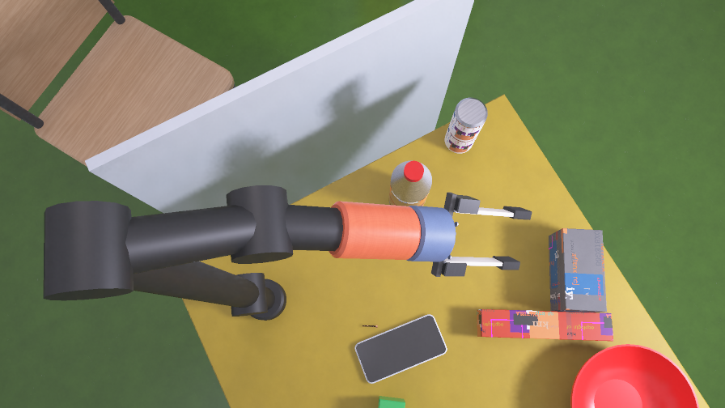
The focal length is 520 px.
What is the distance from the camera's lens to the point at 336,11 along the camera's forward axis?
2.049 meters

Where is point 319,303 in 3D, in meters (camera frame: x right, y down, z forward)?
(-0.075, 0.174, 0.906)

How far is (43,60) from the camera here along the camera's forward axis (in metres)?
1.363

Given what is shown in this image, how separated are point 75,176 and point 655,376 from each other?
1.902 m

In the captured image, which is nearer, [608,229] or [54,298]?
[54,298]

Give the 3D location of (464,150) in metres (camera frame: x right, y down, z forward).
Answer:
(0.186, -0.098, 0.946)

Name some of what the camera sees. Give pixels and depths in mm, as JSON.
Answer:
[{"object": "phone", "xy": [400, 348], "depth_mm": 878}, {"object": "bottle", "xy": [409, 184], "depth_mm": 799}, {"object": "box", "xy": [544, 325], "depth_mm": 854}]

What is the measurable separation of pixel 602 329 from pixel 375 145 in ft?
2.489

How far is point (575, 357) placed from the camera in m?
0.877

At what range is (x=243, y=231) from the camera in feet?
1.360

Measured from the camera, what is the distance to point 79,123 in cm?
146.0

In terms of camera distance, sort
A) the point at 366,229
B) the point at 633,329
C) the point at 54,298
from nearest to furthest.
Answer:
the point at 54,298, the point at 366,229, the point at 633,329

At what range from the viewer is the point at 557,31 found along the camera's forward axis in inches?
79.15

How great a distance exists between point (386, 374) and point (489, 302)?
215 mm

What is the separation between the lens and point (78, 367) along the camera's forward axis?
1747mm

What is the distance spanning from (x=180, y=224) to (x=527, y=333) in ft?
2.136

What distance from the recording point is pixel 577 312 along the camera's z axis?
85.7cm
